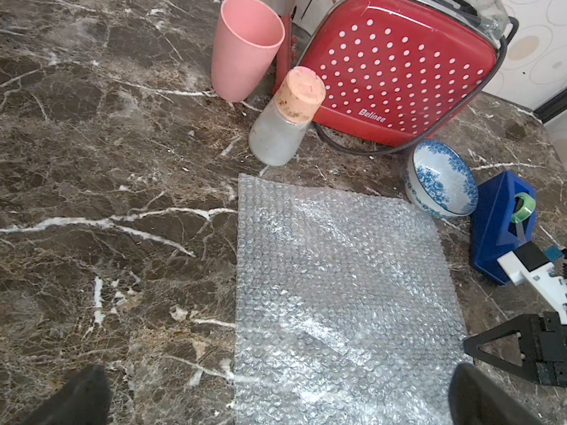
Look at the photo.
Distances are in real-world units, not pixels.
Let me check the distance from the point at (549, 142) to the point at (14, 384). about 1.003 meters
Give me the depth of the point at (208, 238). about 0.369 meters
Distance to the point at (535, 25) exceeds distance to the point at (24, 201) by how much? about 0.348 meters
Length of the straight line joining the point at (24, 201) and the point at (178, 76)? about 0.227 meters
